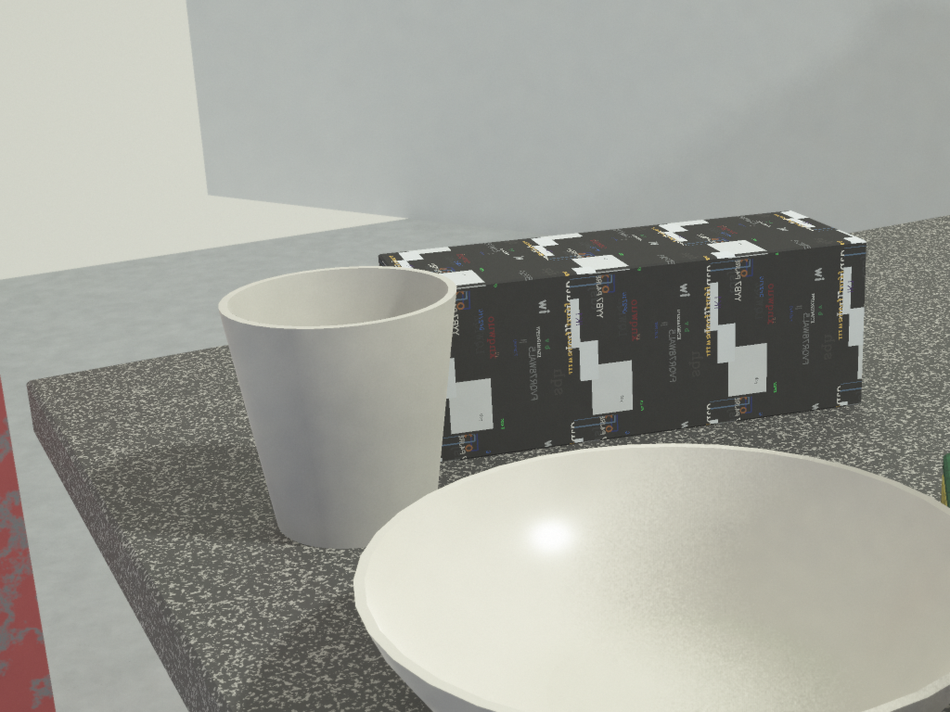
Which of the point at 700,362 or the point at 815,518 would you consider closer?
the point at 815,518

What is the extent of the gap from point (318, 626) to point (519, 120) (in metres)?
4.427

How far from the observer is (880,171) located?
3995mm

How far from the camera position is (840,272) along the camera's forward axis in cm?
58.1

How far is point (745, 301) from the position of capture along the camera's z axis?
1.884 ft

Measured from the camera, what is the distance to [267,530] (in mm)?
508

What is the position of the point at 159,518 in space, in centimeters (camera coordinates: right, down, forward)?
(-12.0, 6.2, 52.4)

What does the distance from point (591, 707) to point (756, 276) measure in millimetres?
250

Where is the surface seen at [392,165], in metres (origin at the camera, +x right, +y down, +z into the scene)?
(-0.310, -0.720, 5.194)

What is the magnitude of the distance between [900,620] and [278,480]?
0.713 feet

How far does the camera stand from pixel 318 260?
4.636 m

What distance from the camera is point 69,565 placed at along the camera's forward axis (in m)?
2.458

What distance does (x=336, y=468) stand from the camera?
475mm

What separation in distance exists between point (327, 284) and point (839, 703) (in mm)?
253

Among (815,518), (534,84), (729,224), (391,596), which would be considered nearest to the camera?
(391,596)

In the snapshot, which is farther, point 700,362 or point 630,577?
point 700,362

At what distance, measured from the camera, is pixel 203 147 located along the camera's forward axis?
5851 mm
